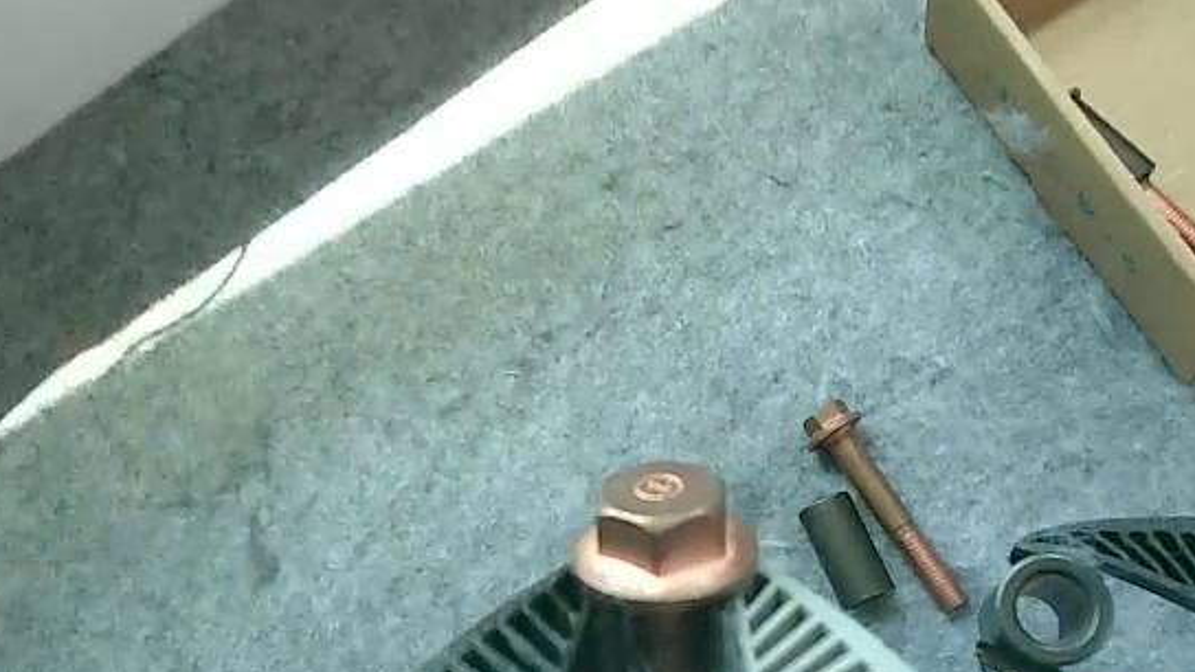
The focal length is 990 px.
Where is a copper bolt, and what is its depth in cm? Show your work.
Location: (831, 429)
Endpoints: (820, 413), (966, 595)
Size in pixels = √((966 − 820)² + (595 − 413)²) = 233 px
Actual size ≈ 7.2 cm
Depth = focal length × actual size / size in pixels = 990 × 7.2 / 233 = 30.6 cm
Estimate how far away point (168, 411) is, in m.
0.384
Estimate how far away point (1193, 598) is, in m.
0.165
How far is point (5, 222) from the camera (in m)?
0.421
